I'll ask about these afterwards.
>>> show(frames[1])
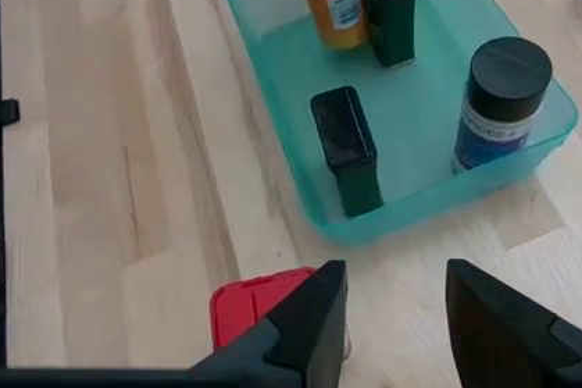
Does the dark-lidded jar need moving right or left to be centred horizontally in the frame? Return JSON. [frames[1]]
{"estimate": "left"}
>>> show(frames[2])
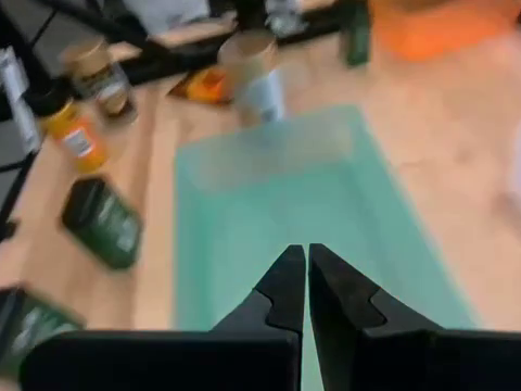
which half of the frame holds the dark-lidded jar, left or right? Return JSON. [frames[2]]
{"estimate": "left"}
